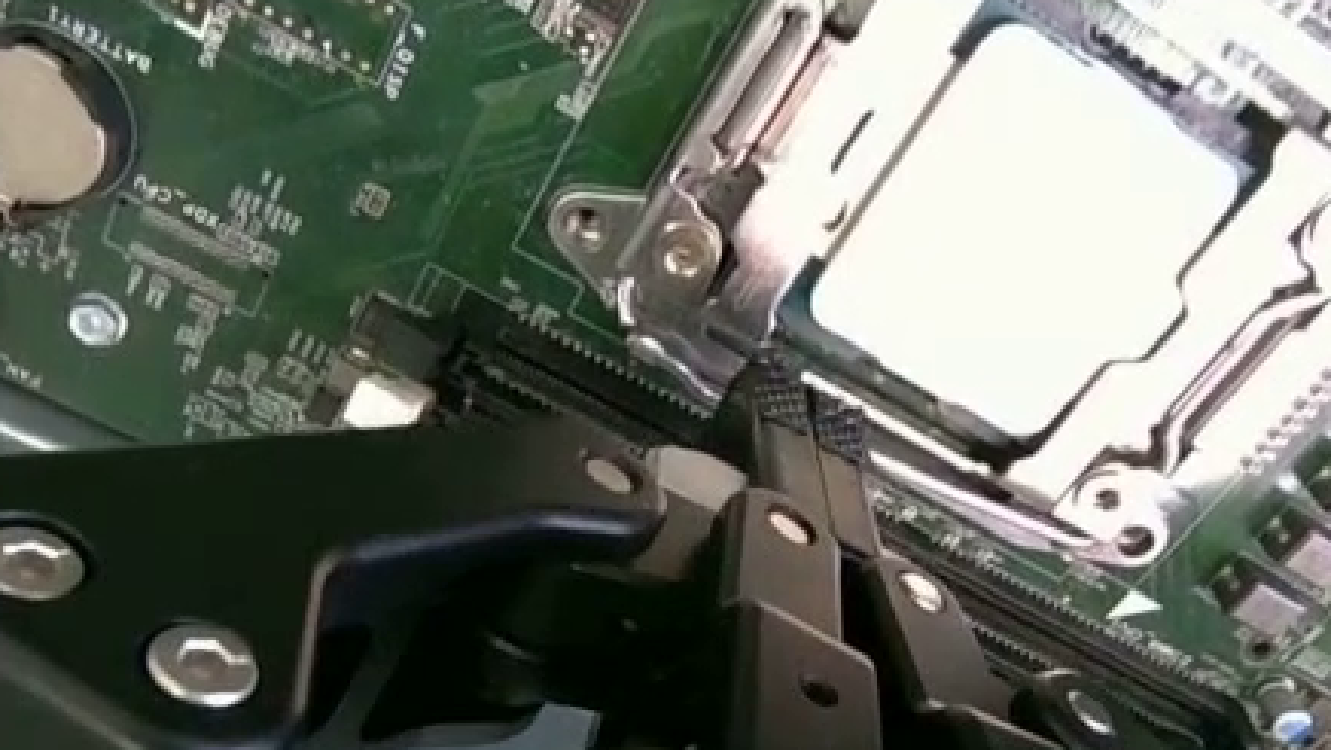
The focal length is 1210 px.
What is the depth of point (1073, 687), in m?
0.121
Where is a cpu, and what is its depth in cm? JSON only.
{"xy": [1034, 236], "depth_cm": 14.9}
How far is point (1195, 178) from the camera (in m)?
0.145
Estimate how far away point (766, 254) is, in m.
0.153
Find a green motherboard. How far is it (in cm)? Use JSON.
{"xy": [330, 77], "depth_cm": 14.9}
